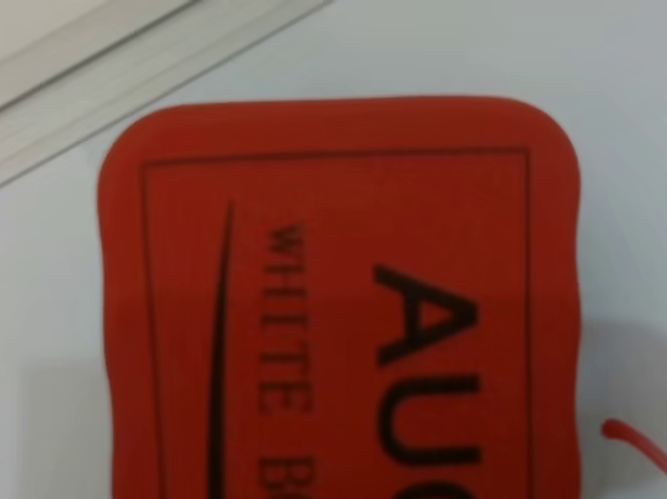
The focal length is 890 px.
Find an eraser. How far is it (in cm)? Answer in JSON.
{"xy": [337, 384], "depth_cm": 9.7}
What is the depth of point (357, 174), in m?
0.10
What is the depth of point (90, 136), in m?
0.15
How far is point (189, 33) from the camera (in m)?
0.15
